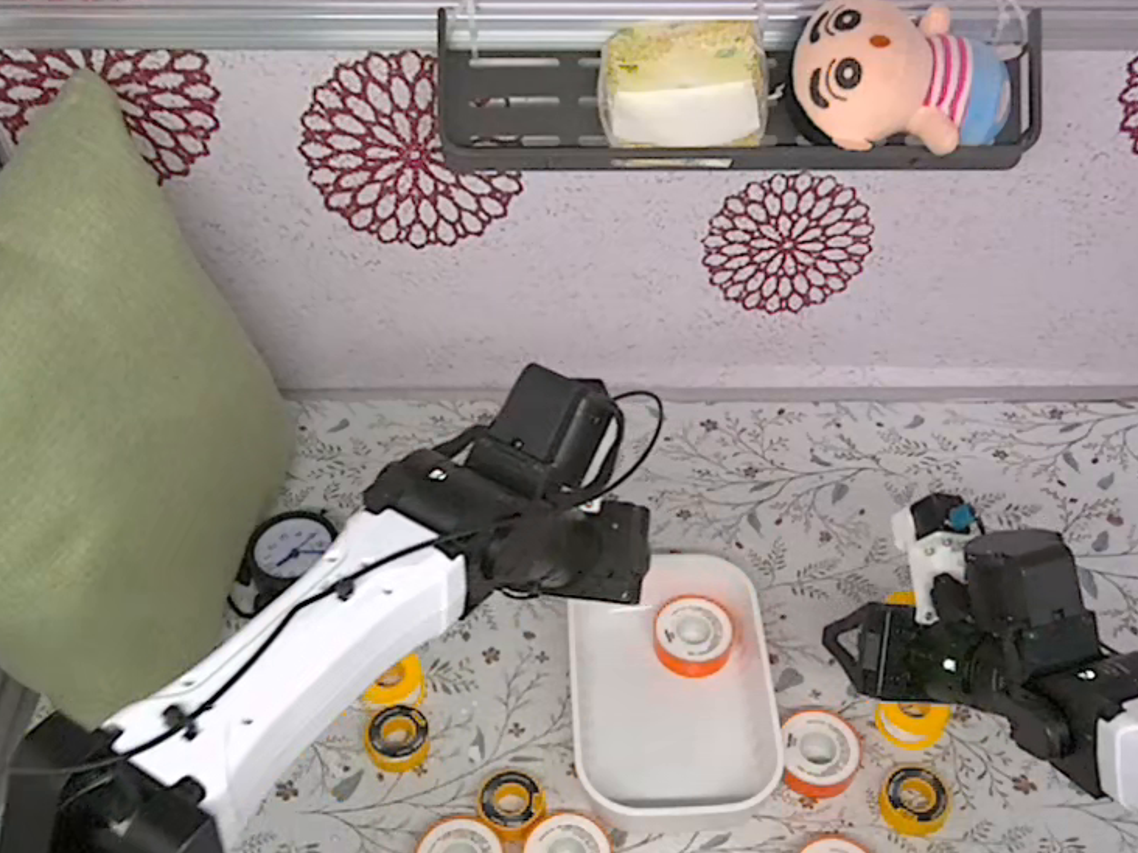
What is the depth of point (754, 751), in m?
0.97
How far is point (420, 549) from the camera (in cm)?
57.0
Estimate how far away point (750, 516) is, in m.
1.14
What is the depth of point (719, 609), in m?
1.04
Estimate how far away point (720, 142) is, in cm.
91.8
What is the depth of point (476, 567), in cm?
59.8
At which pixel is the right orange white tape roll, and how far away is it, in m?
(821, 752), 0.962 m
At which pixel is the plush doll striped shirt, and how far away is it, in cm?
(866, 72), 86.1 cm
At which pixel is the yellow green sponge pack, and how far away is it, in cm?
(661, 86), 92.3 cm
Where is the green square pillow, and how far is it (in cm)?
(73, 282), 86.8 cm
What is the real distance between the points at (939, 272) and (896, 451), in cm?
18.7
